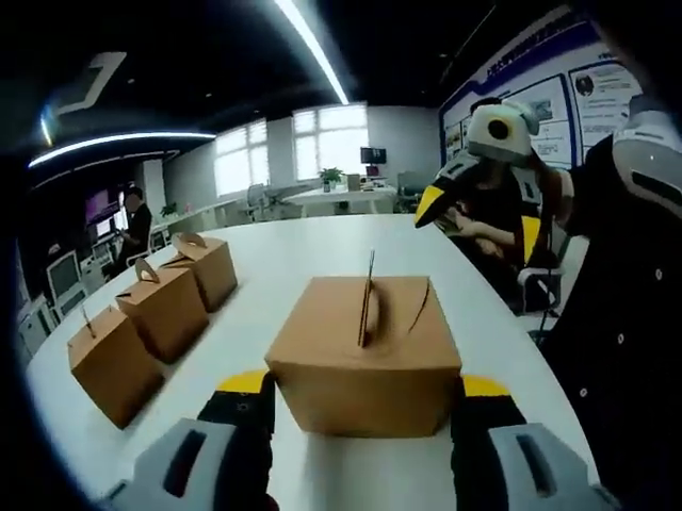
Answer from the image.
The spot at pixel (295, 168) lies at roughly 440 cm from the camera.
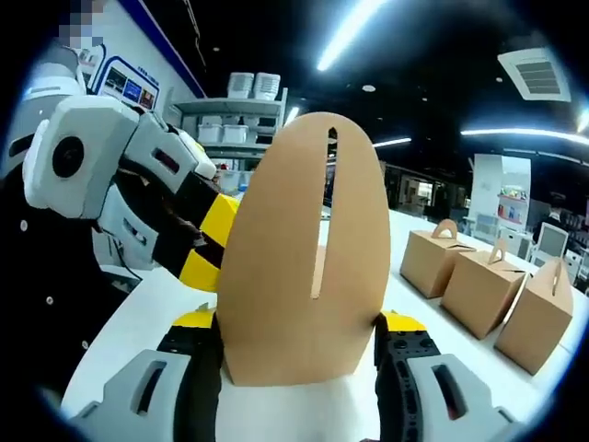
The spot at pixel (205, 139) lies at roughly 208 cm from the camera.
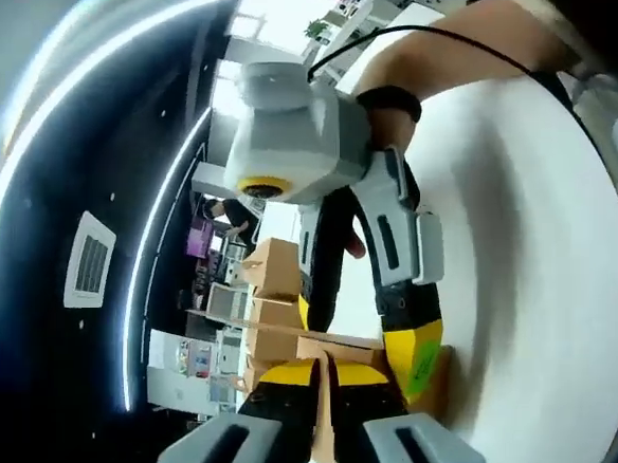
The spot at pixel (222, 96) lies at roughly 447 cm from the camera.
